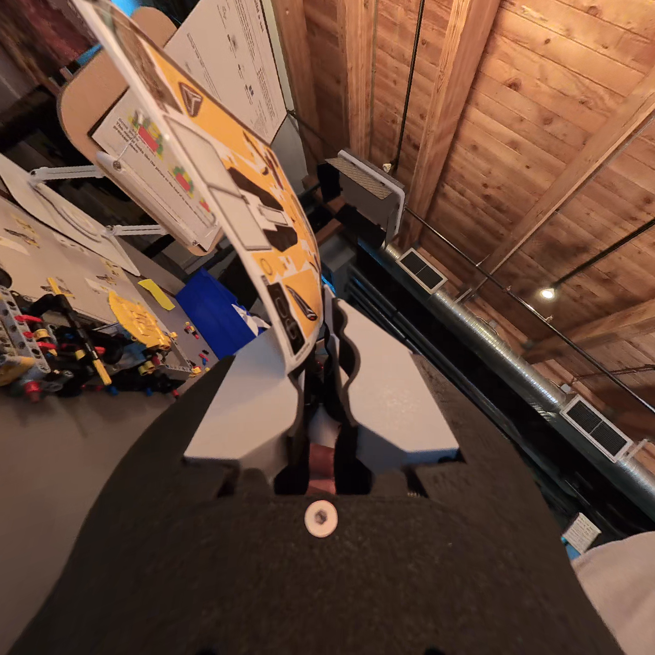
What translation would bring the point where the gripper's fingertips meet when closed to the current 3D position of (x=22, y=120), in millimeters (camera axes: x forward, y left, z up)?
(1222, 1525, 1019)

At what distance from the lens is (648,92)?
144.0 cm

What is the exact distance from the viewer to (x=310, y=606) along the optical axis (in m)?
0.040

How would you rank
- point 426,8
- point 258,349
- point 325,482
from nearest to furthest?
1. point 258,349
2. point 325,482
3. point 426,8

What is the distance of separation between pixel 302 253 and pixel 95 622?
0.380ft

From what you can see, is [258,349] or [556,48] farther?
[556,48]

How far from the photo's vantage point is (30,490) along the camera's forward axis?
0.160m

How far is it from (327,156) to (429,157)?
2.629 m

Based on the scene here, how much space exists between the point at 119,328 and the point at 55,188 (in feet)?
8.559

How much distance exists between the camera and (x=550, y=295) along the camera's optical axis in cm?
294.3

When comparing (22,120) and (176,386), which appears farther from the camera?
(22,120)

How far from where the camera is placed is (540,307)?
351.6 centimetres

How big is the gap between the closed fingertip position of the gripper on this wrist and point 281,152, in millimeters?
5546

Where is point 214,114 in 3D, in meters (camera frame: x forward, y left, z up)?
(0.099, 0.041, 0.077)

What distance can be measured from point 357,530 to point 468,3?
2888 mm

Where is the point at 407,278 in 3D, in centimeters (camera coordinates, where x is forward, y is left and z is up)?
(396.8, -116.0, 70.2)

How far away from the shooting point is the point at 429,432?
0.069 metres

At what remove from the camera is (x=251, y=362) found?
92 millimetres

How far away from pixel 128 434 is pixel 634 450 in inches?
183.71

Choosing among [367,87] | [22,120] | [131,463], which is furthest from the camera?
[367,87]

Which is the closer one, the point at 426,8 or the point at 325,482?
the point at 325,482

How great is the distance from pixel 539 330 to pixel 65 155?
5.248 m

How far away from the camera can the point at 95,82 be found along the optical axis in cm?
35.2

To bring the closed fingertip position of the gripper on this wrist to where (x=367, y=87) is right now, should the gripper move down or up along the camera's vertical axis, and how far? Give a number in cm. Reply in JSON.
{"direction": "up", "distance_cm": 283.2}

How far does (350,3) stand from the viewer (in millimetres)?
2478

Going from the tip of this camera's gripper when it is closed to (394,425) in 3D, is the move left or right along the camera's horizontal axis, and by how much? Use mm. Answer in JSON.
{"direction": "right", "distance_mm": 17}

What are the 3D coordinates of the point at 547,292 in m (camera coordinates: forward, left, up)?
(2.945, -2.353, 0.378)
